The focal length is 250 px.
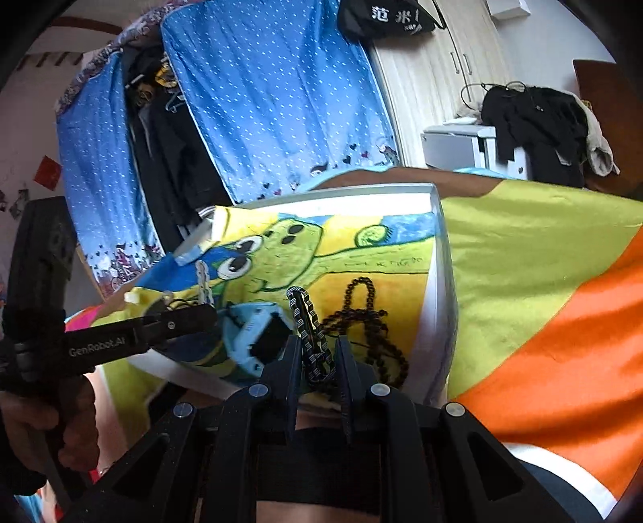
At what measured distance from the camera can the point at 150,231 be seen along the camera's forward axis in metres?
0.927

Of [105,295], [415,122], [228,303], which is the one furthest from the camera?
[105,295]

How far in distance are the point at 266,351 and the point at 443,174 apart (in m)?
0.367

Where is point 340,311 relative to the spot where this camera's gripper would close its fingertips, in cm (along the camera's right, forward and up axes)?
(1.8, 7.6, 1.0)

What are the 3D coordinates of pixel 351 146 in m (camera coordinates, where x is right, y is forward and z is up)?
(0.112, 0.732, 0.443)

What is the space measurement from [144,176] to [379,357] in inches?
44.36

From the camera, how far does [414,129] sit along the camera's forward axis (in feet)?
2.499

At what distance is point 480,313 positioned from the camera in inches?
6.14

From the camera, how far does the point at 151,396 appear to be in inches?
7.51

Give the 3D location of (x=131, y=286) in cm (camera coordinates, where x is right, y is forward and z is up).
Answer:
(-37.2, 39.3, -1.3)

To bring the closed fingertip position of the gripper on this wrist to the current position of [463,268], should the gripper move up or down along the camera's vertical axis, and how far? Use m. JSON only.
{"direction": "up", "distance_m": 0.047}

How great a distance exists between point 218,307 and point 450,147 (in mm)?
727

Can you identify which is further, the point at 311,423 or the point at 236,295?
the point at 236,295

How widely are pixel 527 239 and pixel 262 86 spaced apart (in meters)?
0.909

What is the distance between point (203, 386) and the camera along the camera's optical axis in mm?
191

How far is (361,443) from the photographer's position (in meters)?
0.066

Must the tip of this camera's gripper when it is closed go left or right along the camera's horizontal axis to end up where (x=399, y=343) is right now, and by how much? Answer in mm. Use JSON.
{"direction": "right", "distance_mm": 58}

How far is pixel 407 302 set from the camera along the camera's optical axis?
19.2 cm

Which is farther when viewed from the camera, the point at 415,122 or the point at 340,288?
the point at 415,122

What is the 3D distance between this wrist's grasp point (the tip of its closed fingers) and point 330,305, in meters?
0.087

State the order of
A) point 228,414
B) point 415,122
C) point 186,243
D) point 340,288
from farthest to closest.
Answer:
1. point 415,122
2. point 186,243
3. point 340,288
4. point 228,414

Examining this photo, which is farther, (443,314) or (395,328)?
(395,328)

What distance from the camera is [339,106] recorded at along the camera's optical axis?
0.667 meters

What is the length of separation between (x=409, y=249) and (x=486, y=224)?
0.108 m

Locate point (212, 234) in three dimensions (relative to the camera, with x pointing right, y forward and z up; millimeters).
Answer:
(-172, 376, 75)

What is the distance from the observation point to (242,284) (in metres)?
0.274

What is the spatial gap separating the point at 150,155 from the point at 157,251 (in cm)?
44.7
